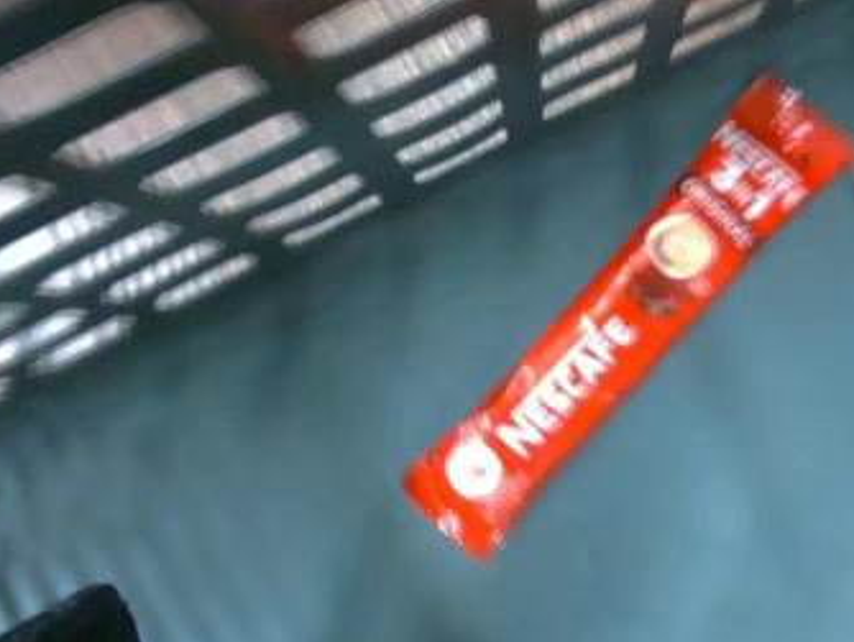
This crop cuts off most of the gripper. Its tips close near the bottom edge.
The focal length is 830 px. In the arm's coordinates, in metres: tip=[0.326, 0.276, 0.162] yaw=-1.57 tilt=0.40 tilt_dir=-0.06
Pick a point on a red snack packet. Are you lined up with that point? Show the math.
Red snack packet: at (770, 157)
Spot straight below the gripper: (535, 428)
Gap right in the image ≈ 0.065 m
Gap up in the image ≈ 0.077 m
Image right, in the arm's axes = (cos(yaw), sin(yaw)) = (cos(-1.57), sin(-1.57)) = (0.001, -1.000)
Image up, in the arm's axes = (-sin(yaw), cos(yaw)) = (1.000, 0.001)
Move = gap right × image right + gap up × image up = 0.065 × (0.001, -1.000) + 0.077 × (1.000, 0.001) = (0.077, -0.065) m
Target = tip + move = (0.326, 0.276) + (0.077, -0.065) = (0.403, 0.211) m
Distance to move = √(0.077² + (-0.065)²) = 0.101 m
Lined up (within 0.02 m)? 0.101 ≥ 0.02, so no
